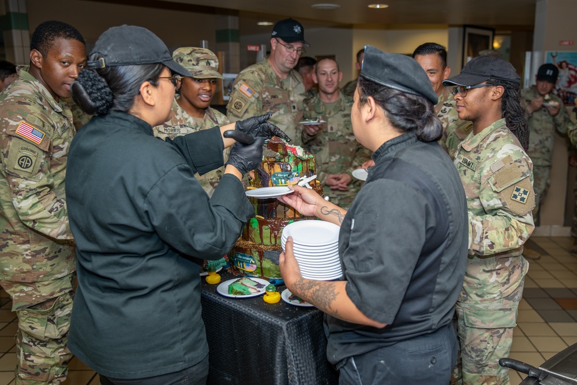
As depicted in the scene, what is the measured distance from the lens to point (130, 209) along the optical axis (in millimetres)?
1327

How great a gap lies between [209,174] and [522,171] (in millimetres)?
1911

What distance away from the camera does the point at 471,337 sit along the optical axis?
2.15m

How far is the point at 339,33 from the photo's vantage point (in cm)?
1023

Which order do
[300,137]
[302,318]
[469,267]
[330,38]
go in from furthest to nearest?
[330,38], [300,137], [469,267], [302,318]

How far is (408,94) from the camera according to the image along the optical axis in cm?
132

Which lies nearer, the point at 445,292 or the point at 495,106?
the point at 445,292

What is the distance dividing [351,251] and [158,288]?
0.61m

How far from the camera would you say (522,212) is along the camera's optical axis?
1.95 m

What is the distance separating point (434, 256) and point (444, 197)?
17 centimetres

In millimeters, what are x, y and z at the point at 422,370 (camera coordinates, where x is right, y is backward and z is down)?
(401, -1396, 533)

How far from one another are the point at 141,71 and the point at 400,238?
35.1 inches

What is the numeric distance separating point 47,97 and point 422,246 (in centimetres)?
211

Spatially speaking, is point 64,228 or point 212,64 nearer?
point 64,228

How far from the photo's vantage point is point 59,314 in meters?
2.46

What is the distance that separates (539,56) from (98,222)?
18.8ft

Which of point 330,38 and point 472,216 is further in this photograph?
point 330,38

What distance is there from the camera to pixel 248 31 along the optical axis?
1240cm

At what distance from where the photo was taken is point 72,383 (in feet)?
9.55

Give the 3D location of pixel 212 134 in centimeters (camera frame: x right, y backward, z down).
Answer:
(-30, -180, -22)

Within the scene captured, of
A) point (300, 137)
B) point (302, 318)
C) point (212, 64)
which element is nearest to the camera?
point (302, 318)

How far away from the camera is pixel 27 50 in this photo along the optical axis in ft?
21.6

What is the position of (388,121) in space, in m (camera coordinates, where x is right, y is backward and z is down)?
(0.29, -1.36, -0.21)
